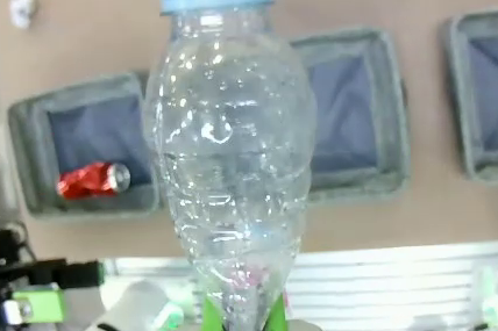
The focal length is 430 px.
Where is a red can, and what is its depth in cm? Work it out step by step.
Location: (101, 178)
Edges: (91, 163), (94, 196)
Size in the image = sqrt((94 - 91)^2 + (196 - 163)^2) = 33 px
Physical size ≈ 5.8 cm
Depth = focal length * physical size / size in the image = 430 * 5.8 / 33 = 75.6 cm
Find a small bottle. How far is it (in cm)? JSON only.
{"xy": [230, 99], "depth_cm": 9.9}
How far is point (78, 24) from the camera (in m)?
0.691
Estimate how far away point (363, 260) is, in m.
0.780
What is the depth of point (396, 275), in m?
0.766
